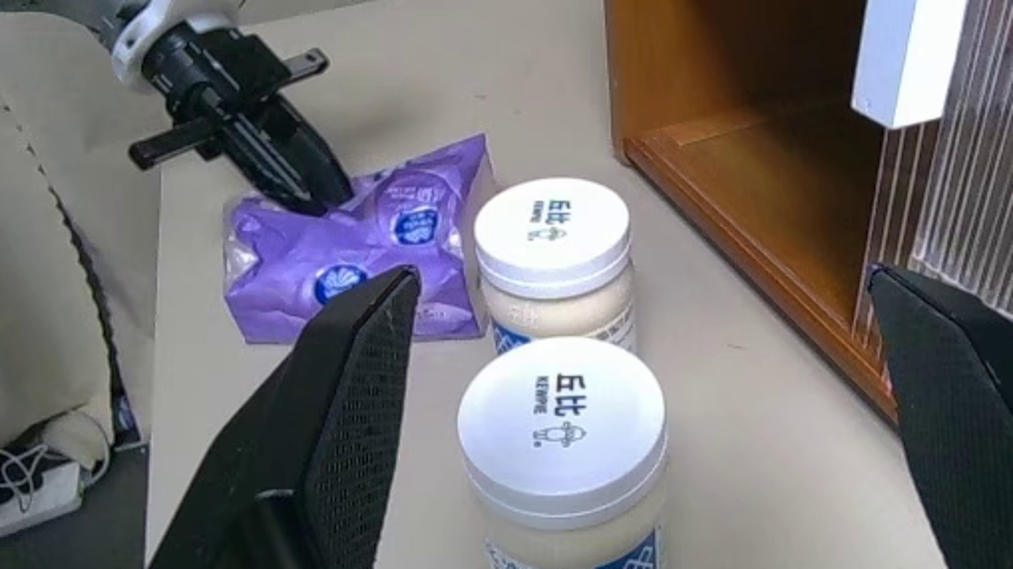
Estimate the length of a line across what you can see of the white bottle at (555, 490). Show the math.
Physical size ≈ 4.8 cm
Edge pixels: (475, 491), (666, 489)
Apparent size = √((666 - 475)² + (491 - 489)²) = 191 px
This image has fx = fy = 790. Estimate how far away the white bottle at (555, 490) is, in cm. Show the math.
Depth = focal length × physical size / apparent size = 790 × 4.8 / 191 = 19.9 cm
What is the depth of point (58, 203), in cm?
107.5
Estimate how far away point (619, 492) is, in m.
0.186
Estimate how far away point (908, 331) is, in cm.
9.9
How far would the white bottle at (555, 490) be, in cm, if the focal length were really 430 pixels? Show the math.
Depth = focal length × physical size / apparent size = 430 × 4.8 / 191 = 10.8 cm
